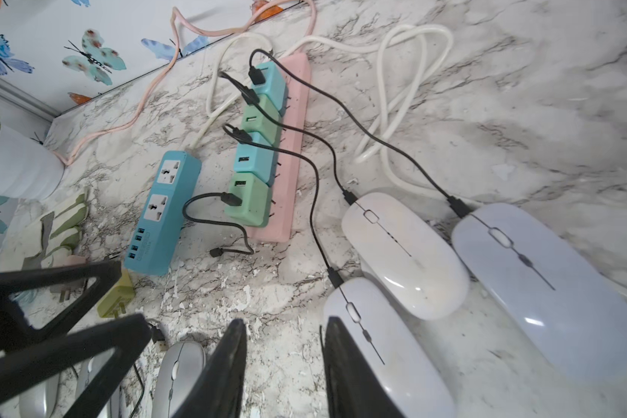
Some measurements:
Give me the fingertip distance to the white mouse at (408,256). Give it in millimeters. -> 145 millimeters
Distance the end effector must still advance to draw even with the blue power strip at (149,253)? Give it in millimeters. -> 185 millimeters
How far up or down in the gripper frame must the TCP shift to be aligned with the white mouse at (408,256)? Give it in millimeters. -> down: 44 millimeters
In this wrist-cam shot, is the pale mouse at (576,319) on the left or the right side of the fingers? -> right
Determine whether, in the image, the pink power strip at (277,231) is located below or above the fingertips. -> above
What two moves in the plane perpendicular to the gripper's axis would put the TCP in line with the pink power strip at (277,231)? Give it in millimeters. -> left: 2 millimeters and down: 61 millimeters
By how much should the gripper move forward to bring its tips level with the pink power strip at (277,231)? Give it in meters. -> 0.148 meters
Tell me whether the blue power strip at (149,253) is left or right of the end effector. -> left
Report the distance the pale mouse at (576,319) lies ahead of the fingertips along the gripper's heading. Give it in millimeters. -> 46 millimeters
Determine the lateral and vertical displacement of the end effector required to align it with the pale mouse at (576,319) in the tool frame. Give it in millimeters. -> right: 185 millimeters and down: 50 millimeters
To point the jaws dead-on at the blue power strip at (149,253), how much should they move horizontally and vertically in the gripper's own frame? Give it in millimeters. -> left: 163 millimeters and down: 119 millimeters
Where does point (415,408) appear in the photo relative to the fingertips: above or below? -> below
